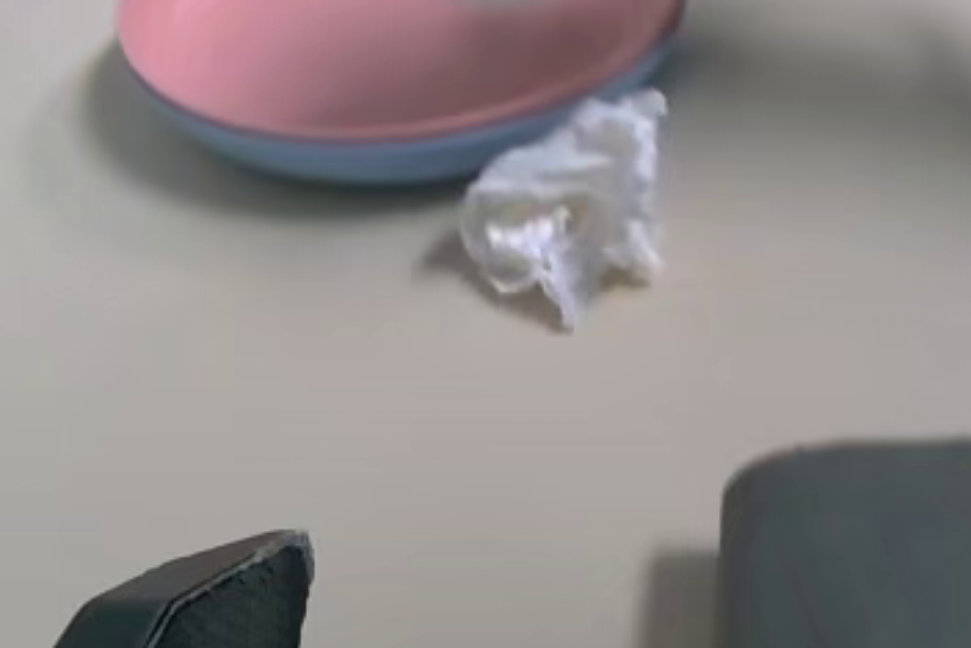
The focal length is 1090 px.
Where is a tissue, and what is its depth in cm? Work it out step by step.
Location: (561, 219)
Endpoints: (484, 278), (658, 166)
Span in pixels = √((658 - 484)² + (278 - 166)²) = 207 px
Physical span ≈ 5.6 cm
Depth = focal length · physical span / span in pixels = 1090 · 5.6 / 207 = 29.5 cm
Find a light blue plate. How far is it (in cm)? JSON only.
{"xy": [462, 153], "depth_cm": 31.8}
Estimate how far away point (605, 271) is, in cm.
30.1
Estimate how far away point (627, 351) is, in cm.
28.0
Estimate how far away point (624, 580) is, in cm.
23.4
